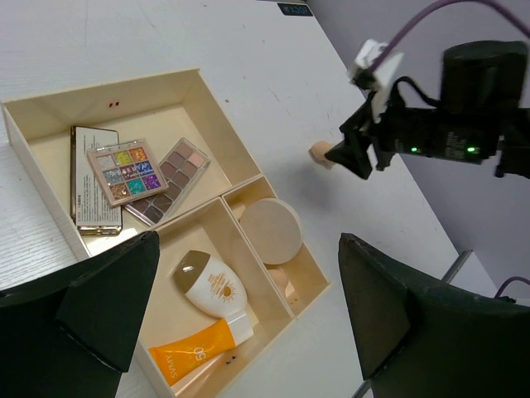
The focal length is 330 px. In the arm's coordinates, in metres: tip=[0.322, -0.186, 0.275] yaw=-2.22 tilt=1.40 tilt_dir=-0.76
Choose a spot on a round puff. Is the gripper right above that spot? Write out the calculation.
Round puff: at (272, 230)
Spot straight below the gripper: (129, 313)
Gap right in the picture ~ 0.145 m
Gap up in the picture ~ 0.106 m
Picture right, in the arm's axes = (cos(yaw), sin(yaw)) = (cos(-2.22), sin(-2.22)) = (-0.605, -0.797)
Picture up, in the arm's axes = (-sin(yaw), cos(yaw)) = (0.797, -0.605)
Move = gap right * picture right + gap up * picture up = 0.145 * (-0.605, -0.797) + 0.106 * (0.797, -0.605) = (-0.003, -0.180) m
Goal = tip + move = (0.322, -0.186) + (-0.003, -0.180) = (0.319, -0.366) m
Distance to move = sqrt((-0.003)**2 + (-0.180)**2) = 0.180 m
Lined up (within 0.02 m)? 0.180 >= 0.02, so no
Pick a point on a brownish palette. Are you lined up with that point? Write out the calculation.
Brownish palette: at (179, 177)
Spot straight below the gripper: (129, 313)
Gap right in the picture ~ 0.029 m
Gap up in the picture ~ 0.170 m
Picture right, in the arm's axes = (cos(yaw), sin(yaw)) = (cos(-2.22), sin(-2.22)) = (-0.605, -0.797)
Picture up, in the arm's axes = (-sin(yaw), cos(yaw)) = (0.797, -0.605)
Move = gap right * picture right + gap up * picture up = 0.029 * (-0.605, -0.797) + 0.170 * (0.797, -0.605) = (0.118, -0.126) m
Goal = tip + move = (0.322, -0.186) + (0.118, -0.126) = (0.440, -0.312) m
Distance to move = sqrt(0.118**2 + (-0.126)**2) = 0.173 m
Lined up (within 0.02 m)? 0.173 >= 0.02, so no
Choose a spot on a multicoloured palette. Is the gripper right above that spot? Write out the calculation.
Multicoloured palette: at (127, 171)
Spot straight below the gripper: (129, 313)
Gap right in the picture ~ -0.035 m
Gap up in the picture ~ 0.153 m
Picture right, in the arm's axes = (cos(yaw), sin(yaw)) = (cos(-2.22), sin(-2.22)) = (-0.605, -0.797)
Picture up, in the arm's axes = (-sin(yaw), cos(yaw)) = (0.797, -0.605)
Move = gap right * picture right + gap up * picture up = -0.035 * (-0.605, -0.797) + 0.153 * (0.797, -0.605) = (0.143, -0.065) m
Goal = tip + move = (0.322, -0.186) + (0.143, -0.065) = (0.465, -0.251) m
Distance to move = sqrt(0.143**2 + (-0.065)**2) = 0.157 m
Lined up (within 0.02 m)? 0.157 >= 0.02, so no
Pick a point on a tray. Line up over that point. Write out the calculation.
Tray: at (228, 125)
Spot straight below the gripper: (129, 313)
Gap right in the picture ~ 0.067 m
Gap up in the picture ~ 0.232 m
Picture right, in the arm's axes = (cos(yaw), sin(yaw)) = (cos(-2.22), sin(-2.22)) = (-0.605, -0.797)
Picture up, in the arm's axes = (-sin(yaw), cos(yaw)) = (0.797, -0.605)
Move = gap right * picture right + gap up * picture up = 0.067 * (-0.605, -0.797) + 0.232 * (0.797, -0.605) = (0.144, -0.194) m
Goal = tip + move = (0.322, -0.186) + (0.144, -0.194) = (0.466, -0.380) m
Distance to move = sqrt(0.144**2 + (-0.194)**2) = 0.242 m
Already lined up (within 0.02 m)? 0.242 >= 0.02, so no
